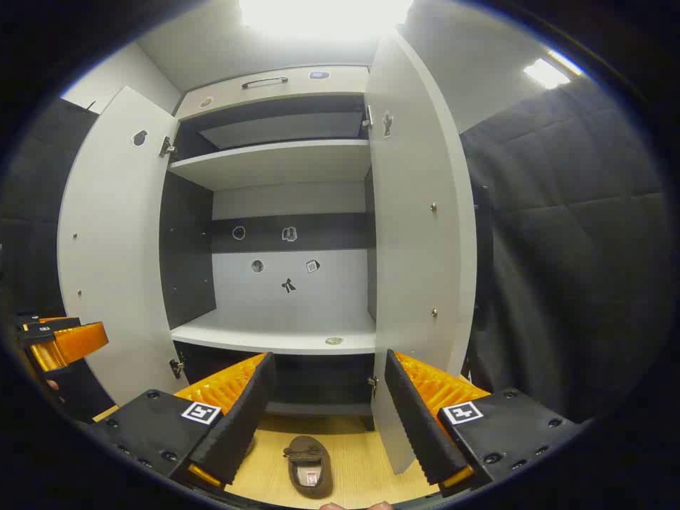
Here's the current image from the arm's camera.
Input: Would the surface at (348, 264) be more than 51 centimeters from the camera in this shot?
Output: Yes
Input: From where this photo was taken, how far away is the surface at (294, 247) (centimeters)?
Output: Approximately 68.0 centimeters
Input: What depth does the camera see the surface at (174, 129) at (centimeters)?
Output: Approximately 35.9 centimeters
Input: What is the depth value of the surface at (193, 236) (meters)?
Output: Approximately 0.545 meters
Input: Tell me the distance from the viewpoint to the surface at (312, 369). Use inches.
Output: Approximately 23.1 inches
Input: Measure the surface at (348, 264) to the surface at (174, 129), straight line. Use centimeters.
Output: Approximately 66.2 centimeters
